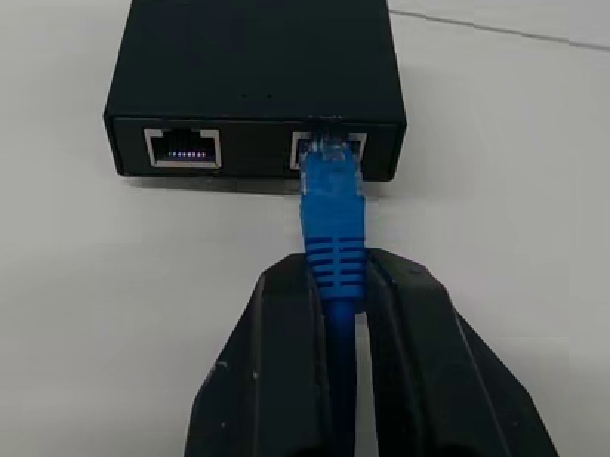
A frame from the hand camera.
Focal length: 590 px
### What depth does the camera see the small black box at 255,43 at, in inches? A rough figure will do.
5

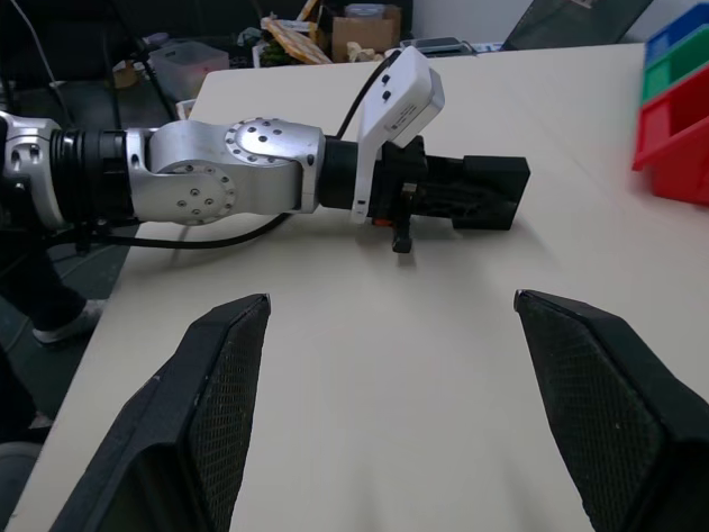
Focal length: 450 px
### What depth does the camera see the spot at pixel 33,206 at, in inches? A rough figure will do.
10

